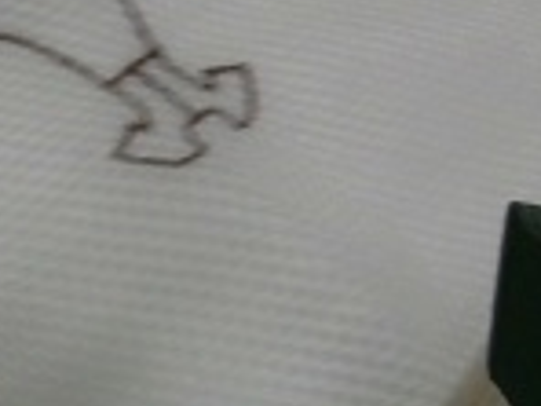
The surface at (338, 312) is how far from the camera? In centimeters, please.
Roughly 18.8 cm.
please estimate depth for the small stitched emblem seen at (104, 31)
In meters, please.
Roughly 0.202 m.
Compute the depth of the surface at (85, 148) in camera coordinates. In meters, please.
Roughly 0.186 m.
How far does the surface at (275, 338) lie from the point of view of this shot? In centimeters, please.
Roughly 18.0 cm.
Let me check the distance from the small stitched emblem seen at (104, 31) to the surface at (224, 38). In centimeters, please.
Roughly 3.3 cm.
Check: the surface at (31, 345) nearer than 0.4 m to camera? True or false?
True.
